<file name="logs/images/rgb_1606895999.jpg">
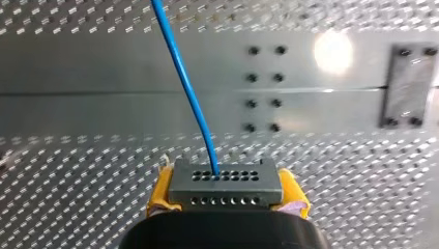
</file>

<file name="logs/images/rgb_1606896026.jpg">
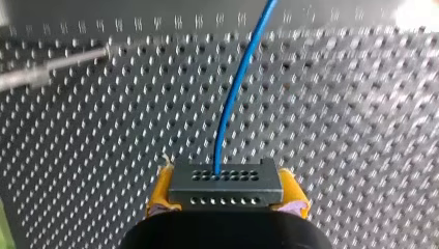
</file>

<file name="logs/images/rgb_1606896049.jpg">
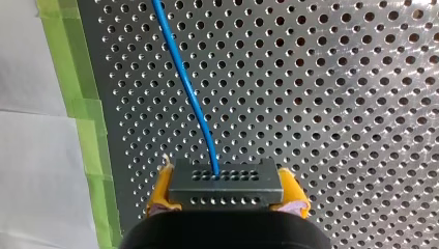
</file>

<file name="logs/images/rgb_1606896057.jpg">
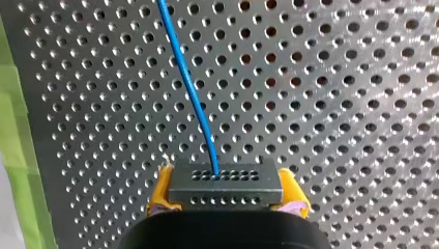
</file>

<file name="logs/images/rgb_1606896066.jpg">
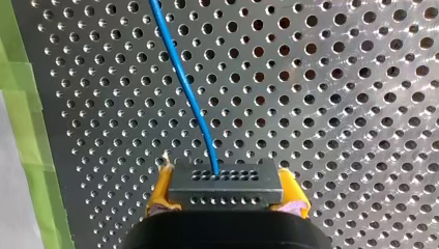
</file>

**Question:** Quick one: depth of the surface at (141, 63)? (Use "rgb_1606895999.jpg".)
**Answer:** 35.7 cm, roughly.

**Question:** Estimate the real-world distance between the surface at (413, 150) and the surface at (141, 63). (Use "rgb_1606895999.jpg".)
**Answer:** The distance is about 35.1 cm.

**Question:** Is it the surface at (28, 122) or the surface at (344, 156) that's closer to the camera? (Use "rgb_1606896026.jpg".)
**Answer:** the surface at (344, 156)

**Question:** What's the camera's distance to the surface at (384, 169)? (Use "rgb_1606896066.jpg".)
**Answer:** Roughly 26.8 cm.

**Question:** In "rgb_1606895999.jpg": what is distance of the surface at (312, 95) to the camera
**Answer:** The camera is 37.2 cm from the surface at (312, 95).

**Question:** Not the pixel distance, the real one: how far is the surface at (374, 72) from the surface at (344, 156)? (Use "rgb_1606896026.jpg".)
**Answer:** 8.6 cm or so.

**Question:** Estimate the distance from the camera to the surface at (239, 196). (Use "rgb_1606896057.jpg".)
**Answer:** About 11.2 cm from the camera.

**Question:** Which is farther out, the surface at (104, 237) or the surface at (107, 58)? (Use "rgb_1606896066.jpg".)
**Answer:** The surface at (104, 237) sits farther back.

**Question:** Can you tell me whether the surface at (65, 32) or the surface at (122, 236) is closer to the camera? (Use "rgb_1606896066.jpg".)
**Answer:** The surface at (65, 32) is nearer the lens.

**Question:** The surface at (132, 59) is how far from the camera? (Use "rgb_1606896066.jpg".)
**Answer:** It's about 27.2 cm away.

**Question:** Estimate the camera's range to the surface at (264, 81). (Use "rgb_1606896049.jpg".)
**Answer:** Roughly 32.9 cm from the viewpoint.

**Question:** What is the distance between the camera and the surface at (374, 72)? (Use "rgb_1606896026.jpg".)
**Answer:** The depth is 28.1 cm.

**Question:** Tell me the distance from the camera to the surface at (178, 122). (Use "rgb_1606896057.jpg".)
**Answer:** Approximately 28.3 cm.

